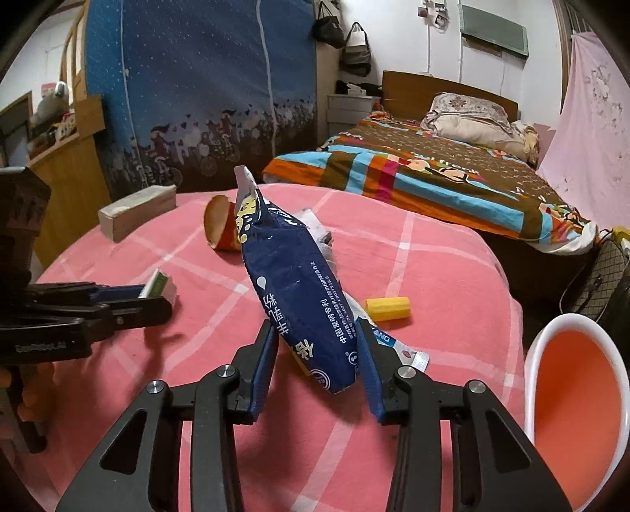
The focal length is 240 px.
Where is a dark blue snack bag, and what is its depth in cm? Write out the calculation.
Pixel: (300, 295)
Edge pixels: (258, 295), (324, 258)
Span in the image = sqrt((324 - 258)^2 + (295 - 258)^2) = 76 px
Physical span ≈ 3.8 cm
Depth = focal length * physical span / span in the image = 240 * 3.8 / 76 = 12.0 cm
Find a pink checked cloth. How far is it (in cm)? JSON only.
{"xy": [315, 452], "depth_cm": 8.7}
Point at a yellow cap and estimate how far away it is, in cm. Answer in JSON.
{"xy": [390, 308], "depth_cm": 14.6}
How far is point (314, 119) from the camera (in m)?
1.64
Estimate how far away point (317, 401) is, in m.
0.11
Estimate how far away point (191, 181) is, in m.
0.85
